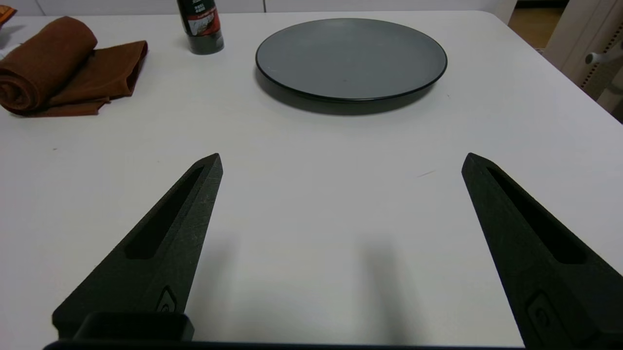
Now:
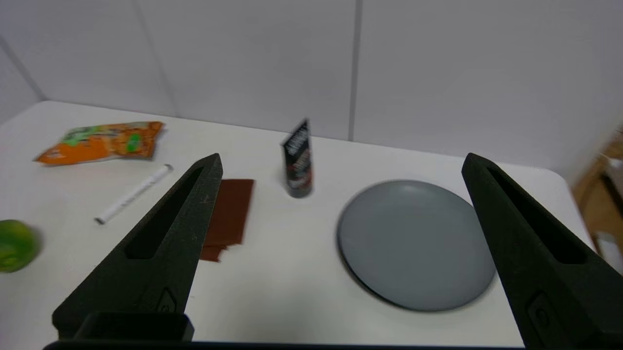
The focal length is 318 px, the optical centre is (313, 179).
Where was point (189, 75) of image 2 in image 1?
out of view
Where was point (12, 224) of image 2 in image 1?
out of view
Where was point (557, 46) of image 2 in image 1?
out of view
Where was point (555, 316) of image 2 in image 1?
on the gripper
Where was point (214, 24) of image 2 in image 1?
out of view
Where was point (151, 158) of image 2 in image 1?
out of view
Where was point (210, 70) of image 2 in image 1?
out of view
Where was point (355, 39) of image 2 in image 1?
out of view
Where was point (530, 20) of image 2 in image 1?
out of view
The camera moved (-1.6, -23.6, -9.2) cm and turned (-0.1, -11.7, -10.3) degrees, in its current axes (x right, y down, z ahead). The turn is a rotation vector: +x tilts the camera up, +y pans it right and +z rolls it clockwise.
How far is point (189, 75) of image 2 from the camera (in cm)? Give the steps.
Match in image 1: out of view, so can't triangulate
Estimated depth ≈ 66.5 cm
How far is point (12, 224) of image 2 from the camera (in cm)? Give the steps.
Match in image 1: out of view, so can't triangulate
Estimated depth ≈ 46.7 cm
